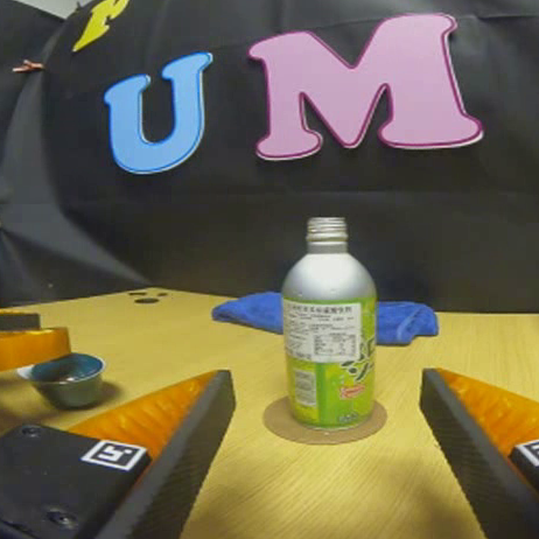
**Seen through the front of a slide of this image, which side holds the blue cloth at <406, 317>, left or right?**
right

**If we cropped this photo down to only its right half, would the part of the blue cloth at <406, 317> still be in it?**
yes

